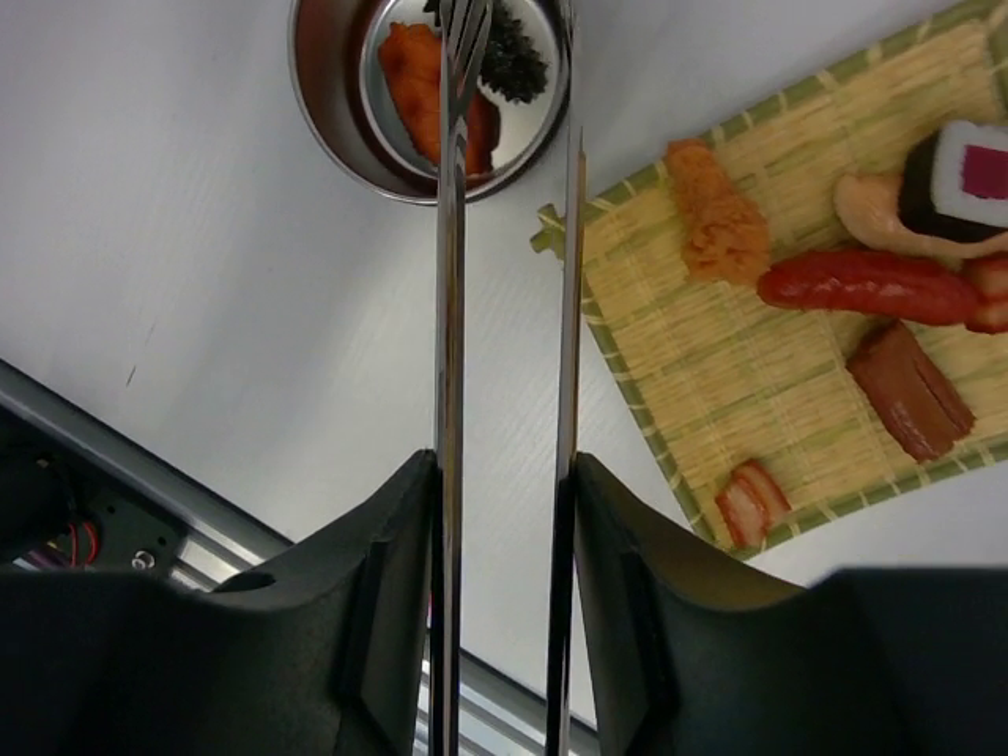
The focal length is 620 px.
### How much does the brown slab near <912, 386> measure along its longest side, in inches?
Roughly 3 in at its longest.

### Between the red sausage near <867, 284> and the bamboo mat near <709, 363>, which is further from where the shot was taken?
I think the bamboo mat.

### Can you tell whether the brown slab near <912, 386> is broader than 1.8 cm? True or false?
true

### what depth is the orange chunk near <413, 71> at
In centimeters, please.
That's 29 cm.

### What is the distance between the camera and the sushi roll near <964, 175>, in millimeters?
It's about 250 mm away.

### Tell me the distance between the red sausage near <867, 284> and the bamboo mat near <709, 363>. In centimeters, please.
8 cm or so.

